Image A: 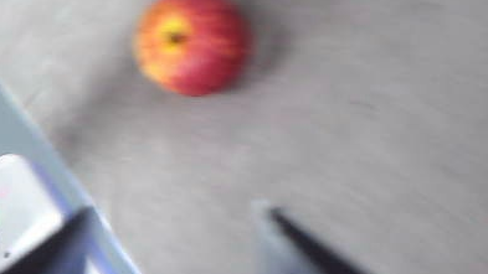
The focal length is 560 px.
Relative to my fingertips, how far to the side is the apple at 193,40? 0.008 meters to the right
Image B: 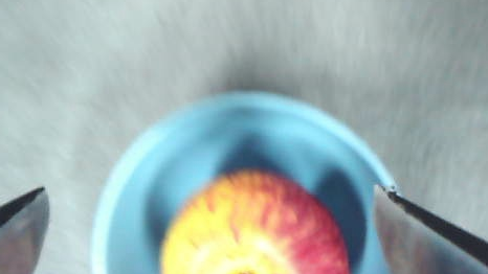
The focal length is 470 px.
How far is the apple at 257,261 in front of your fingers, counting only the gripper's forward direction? 0.022 meters
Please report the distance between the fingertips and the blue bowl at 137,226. 0.086 meters
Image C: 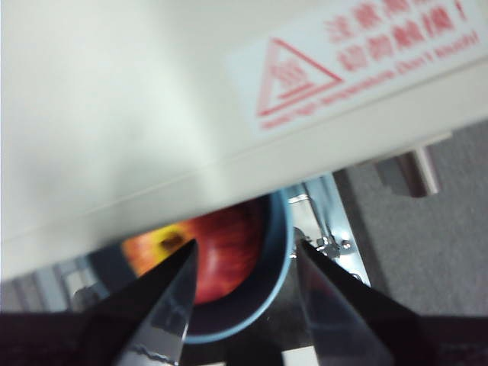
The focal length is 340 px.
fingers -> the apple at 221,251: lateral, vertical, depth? 0.013 meters to the left, then 0.018 meters down, then 0.025 meters forward
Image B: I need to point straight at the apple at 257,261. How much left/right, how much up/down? 0.014 meters to the right, then 0.039 meters down
